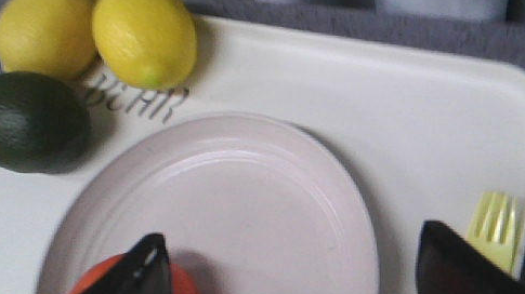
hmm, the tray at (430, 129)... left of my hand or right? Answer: Relative to the gripper, the tray at (430, 129) is on the right.
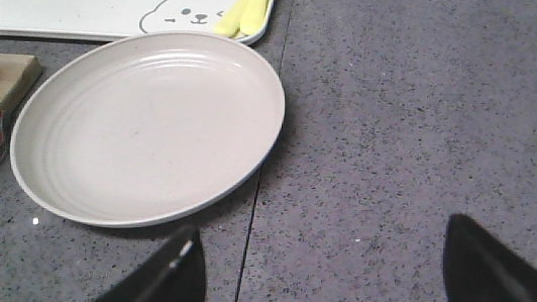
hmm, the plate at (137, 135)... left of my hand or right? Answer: Relative to the gripper, the plate at (137, 135) is on the left.
